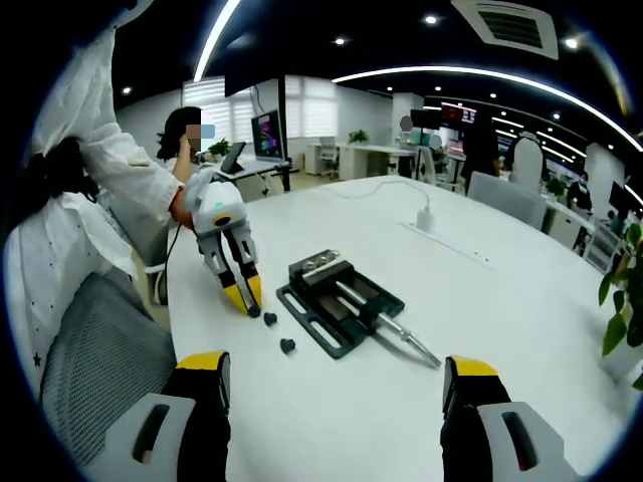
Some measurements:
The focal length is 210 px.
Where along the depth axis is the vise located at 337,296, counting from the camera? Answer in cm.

29.3

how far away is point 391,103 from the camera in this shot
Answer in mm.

5301

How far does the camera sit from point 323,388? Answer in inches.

7.9

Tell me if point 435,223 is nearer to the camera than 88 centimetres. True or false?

True

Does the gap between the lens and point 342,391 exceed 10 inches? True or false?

False

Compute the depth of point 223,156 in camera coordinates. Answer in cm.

262.2

